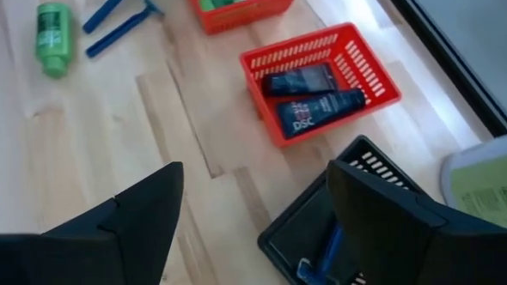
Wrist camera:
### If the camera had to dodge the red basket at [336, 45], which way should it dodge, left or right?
Left

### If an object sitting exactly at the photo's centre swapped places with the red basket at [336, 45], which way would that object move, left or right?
Right

